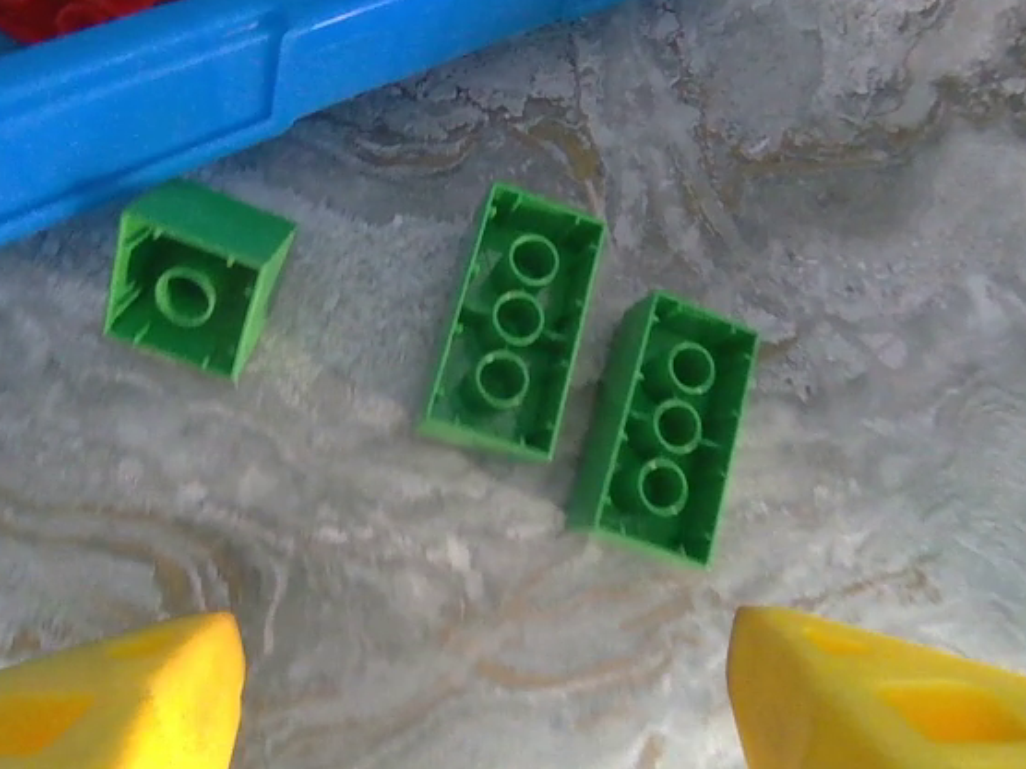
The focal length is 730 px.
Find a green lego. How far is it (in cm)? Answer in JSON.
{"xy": [198, 259], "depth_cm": 16.0}
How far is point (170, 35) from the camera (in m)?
0.134
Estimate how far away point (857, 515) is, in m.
0.212
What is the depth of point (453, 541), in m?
0.182
